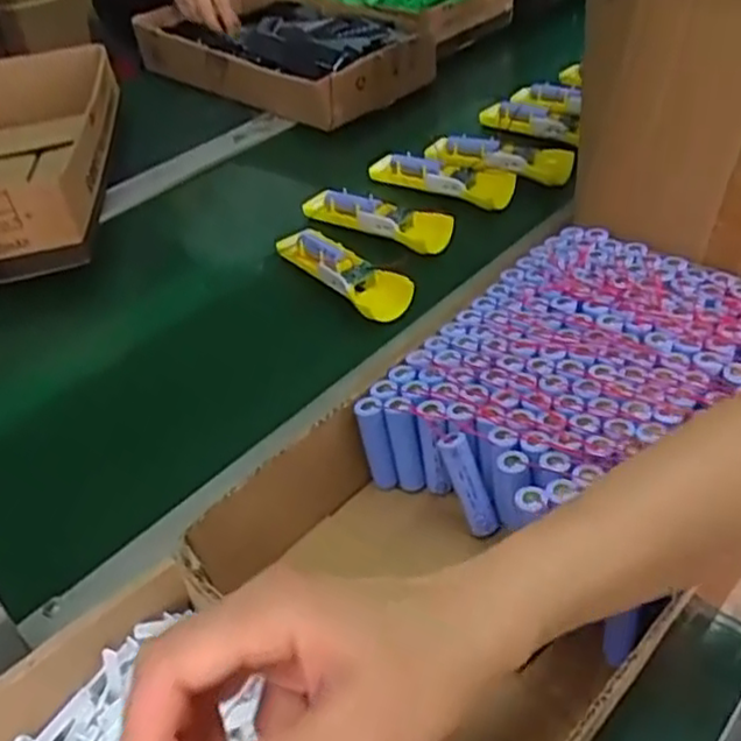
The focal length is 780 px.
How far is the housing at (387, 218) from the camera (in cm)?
75.3
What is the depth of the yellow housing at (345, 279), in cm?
70.1
